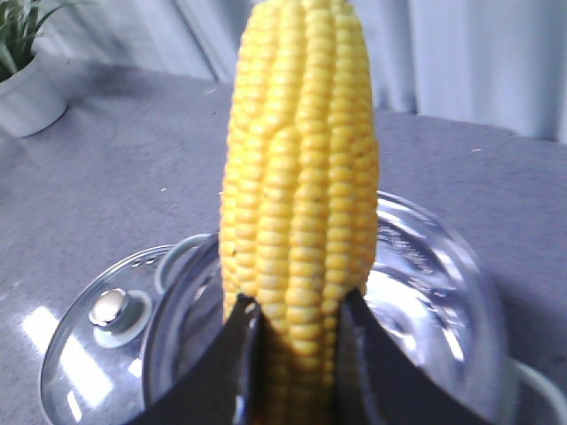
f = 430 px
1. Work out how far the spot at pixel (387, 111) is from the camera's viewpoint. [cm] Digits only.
64.0
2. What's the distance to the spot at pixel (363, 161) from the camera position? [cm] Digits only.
10.2
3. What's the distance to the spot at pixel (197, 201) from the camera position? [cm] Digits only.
63.4
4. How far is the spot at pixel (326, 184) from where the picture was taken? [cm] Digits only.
9.7
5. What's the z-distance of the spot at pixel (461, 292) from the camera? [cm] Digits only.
27.2
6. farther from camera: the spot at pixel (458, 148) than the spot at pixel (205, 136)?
Nope.
